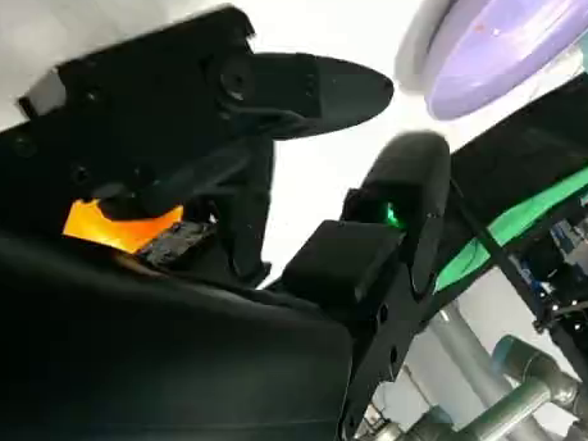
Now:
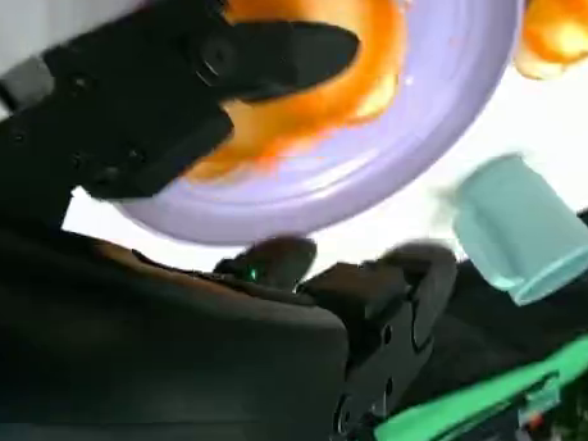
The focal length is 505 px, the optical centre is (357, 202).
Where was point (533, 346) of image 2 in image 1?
out of view
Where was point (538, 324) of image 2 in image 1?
out of view
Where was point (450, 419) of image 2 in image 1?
[539, 210]
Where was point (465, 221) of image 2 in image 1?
out of view
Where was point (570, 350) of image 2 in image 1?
out of view
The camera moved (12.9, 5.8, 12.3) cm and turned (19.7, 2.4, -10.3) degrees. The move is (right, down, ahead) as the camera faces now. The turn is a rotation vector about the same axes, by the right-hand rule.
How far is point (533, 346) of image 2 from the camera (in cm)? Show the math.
Match in image 1: out of view, so can't triangulate
Depth by eye ≈ 78.0 cm
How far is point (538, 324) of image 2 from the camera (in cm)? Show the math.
Match in image 1: out of view, so can't triangulate
Depth by eye ≈ 80.2 cm
